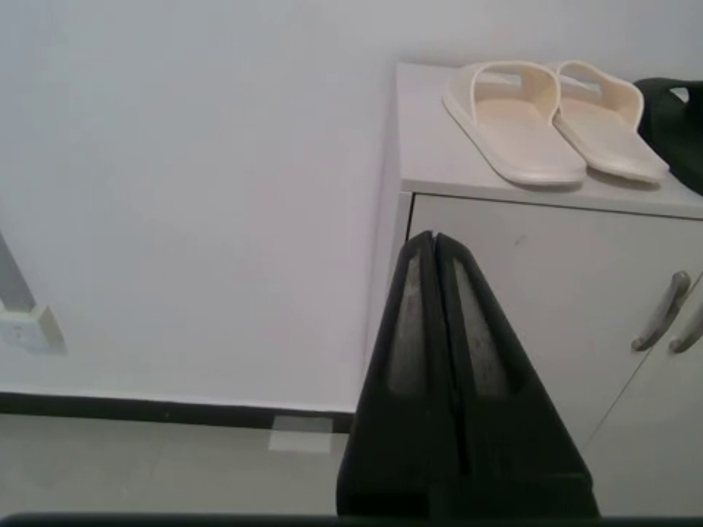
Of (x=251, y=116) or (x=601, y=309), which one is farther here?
(x=251, y=116)

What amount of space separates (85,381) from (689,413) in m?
1.040

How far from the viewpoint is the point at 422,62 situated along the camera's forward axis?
1.997 ft

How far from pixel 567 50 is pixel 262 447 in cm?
92.5

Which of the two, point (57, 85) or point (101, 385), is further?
point (101, 385)

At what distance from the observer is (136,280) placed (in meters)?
0.831

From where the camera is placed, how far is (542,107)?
1.461 ft

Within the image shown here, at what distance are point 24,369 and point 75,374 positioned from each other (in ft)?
0.308

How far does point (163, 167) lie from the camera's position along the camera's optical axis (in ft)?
2.320

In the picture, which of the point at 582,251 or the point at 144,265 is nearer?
the point at 582,251

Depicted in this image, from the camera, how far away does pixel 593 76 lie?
1.452 ft

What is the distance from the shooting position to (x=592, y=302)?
1.414ft

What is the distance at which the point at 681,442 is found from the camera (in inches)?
22.80

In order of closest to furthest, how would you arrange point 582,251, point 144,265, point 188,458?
point 582,251, point 144,265, point 188,458

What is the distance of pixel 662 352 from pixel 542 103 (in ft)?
0.940

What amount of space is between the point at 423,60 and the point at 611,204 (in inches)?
13.36

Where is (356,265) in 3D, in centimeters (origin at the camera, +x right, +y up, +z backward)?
(1.0, -0.2, -78.8)

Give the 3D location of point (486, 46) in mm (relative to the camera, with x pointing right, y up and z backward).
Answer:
(172, 276, -595)

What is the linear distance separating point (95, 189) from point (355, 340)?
0.483 m

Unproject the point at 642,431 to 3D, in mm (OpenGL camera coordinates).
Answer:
(364, -210, -565)

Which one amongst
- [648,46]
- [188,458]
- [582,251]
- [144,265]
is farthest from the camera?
[188,458]

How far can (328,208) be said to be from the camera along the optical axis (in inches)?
28.73

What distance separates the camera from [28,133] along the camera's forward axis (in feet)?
2.255
